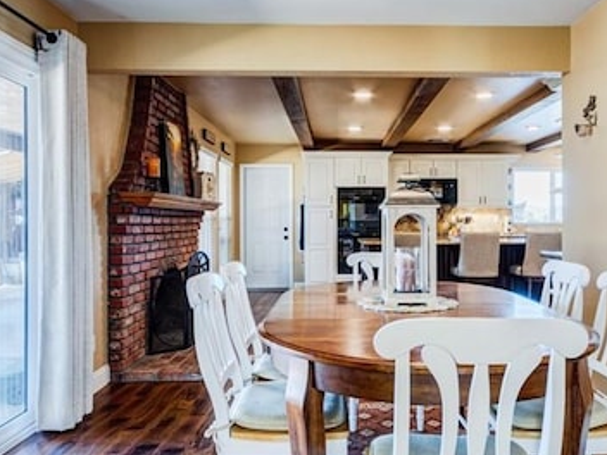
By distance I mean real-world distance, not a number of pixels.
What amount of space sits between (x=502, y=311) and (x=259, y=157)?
639cm

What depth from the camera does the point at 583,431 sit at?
4.51 feet

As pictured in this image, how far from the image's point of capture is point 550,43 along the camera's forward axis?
307 cm

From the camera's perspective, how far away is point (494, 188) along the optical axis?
24.5 feet

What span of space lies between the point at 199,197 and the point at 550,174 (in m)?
5.48

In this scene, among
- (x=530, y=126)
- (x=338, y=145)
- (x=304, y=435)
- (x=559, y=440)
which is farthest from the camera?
(x=338, y=145)

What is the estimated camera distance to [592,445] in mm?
1567

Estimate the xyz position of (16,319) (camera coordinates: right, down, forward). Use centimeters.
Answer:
(-151, 49, 293)

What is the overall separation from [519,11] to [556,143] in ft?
15.3

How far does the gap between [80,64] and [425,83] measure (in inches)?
93.2

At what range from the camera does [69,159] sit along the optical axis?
2937 millimetres

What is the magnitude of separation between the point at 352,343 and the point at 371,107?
4071 mm

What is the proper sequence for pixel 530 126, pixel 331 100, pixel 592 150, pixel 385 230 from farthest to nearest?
pixel 530 126 → pixel 331 100 → pixel 592 150 → pixel 385 230

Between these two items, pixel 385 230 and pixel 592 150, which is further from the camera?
pixel 592 150

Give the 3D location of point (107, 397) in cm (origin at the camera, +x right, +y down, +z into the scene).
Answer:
(-122, 108, 343)

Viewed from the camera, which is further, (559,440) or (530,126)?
(530,126)

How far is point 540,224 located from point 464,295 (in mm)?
6030

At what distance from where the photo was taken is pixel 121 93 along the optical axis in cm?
392

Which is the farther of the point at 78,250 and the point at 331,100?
the point at 331,100

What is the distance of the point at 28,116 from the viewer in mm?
2955

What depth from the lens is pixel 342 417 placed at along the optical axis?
1.74 metres

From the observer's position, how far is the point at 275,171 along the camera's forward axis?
26.3 ft

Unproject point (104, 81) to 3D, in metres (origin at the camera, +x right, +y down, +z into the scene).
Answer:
(-1.33, -1.00, 3.63)
